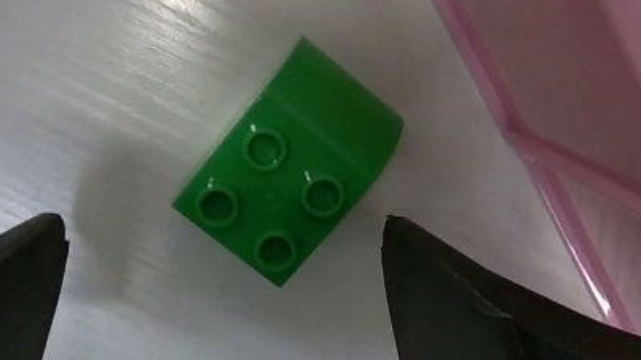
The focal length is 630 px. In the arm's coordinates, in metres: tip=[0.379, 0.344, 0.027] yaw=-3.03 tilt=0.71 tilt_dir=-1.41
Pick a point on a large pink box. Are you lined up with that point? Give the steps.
Large pink box: at (625, 128)
Going straight down, the gripper lands at: (220, 231)
Gap right in the picture: about 0.062 m
Gap up in the picture: about 0.032 m
Picture right, in the arm's axes = (cos(yaw), sin(yaw)) = (cos(-3.03), sin(-3.03)) = (-0.994, -0.111)
Picture up, in the arm's axes = (-sin(yaw), cos(yaw)) = (0.111, -0.994)
Move = gap right * picture right + gap up * picture up = 0.062 * (-0.994, -0.111) + 0.032 * (0.111, -0.994) = (-0.058, -0.039) m
New position = tip + move = (0.379, 0.344) + (-0.058, -0.039) = (0.321, 0.305) m
Distance to move = sqrt((-0.058)^2 + (-0.039)^2) = 0.070 m
Lined up (within 0.02 m)? 0.070 >= 0.02, so no
